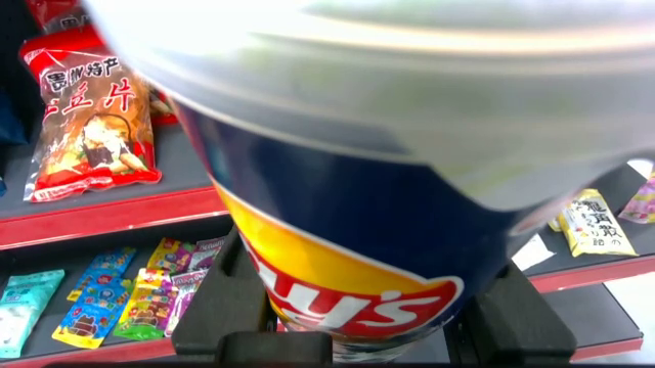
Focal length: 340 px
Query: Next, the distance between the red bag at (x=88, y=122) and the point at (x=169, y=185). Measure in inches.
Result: 5.8 in
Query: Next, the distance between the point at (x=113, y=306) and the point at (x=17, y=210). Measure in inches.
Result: 16.1 in
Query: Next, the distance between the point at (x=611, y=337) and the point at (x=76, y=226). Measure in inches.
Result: 54.7 in
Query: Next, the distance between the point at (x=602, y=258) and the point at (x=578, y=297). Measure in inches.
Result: 19.2 in
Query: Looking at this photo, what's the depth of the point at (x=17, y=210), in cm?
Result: 44.4 cm
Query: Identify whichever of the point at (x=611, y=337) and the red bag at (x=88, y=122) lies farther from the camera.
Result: the point at (x=611, y=337)
